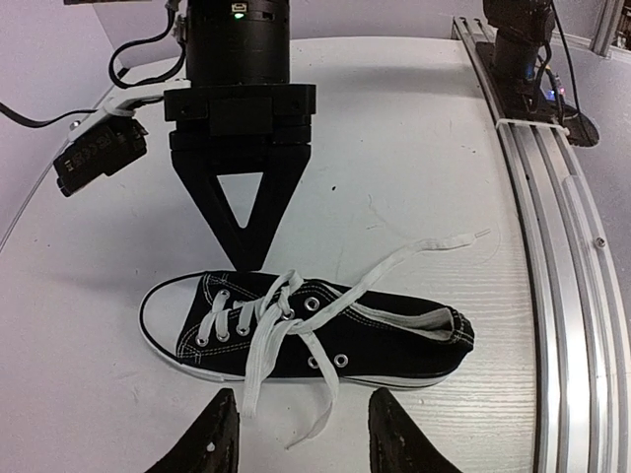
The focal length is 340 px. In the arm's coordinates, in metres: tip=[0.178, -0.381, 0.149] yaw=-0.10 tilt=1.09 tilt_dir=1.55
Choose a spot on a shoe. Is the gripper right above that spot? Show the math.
Shoe: pixel (224, 325)
Spot straight below the gripper: (341, 425)
Offset right in the picture ≈ -0.075 m
Offset up in the picture ≈ 0.065 m
Picture right, in the arm's axes = (cos(yaw), sin(yaw)) = (cos(-0.10), sin(-0.10)) = (0.995, -0.100)
Picture up, in the arm's axes = (-sin(yaw), cos(yaw)) = (0.100, 0.995)
Move = offset right × picture right + offset up × picture up = -0.075 × (0.995, -0.100) + 0.065 × (0.100, 0.995) = (-0.068, 0.072) m
Goal = tip + move = (0.178, -0.381) + (-0.068, 0.072) = (0.110, -0.309) m
Length of the move = √((-0.068)² + 0.072²) = 0.099 m
Lined up (within 0.02 m)? 0.099 ≥ 0.02, so no
